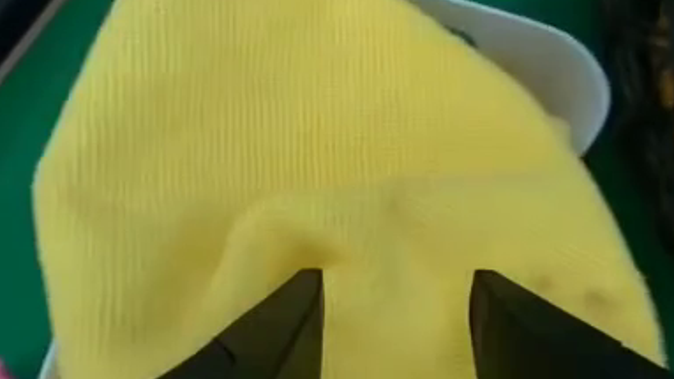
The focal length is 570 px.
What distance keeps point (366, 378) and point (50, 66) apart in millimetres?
203

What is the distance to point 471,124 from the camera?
139 millimetres

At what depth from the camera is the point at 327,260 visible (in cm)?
12.1

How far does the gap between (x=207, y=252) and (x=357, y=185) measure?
3.7cm

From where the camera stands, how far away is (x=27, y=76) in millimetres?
242

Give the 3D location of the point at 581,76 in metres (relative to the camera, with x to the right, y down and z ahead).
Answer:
(0.077, -0.036, 0.181)

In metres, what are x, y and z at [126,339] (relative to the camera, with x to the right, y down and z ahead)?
(-0.046, 0.033, 0.124)

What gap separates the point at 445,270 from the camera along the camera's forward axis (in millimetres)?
125

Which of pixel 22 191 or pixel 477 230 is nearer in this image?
pixel 477 230

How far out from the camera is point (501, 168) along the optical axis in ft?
0.443

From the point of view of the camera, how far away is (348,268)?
120 mm

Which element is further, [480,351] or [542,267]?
[542,267]

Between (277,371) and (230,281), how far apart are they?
60 mm

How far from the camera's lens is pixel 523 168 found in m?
0.135

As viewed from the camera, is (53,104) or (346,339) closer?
(346,339)

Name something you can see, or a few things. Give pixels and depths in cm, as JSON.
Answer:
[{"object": "small white tub", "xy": [560, 60], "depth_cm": 18.4}, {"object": "yellow towel", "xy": [323, 140], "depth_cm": 13.7}]

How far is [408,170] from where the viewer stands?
0.444 ft

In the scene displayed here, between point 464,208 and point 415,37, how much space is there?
0.153 feet
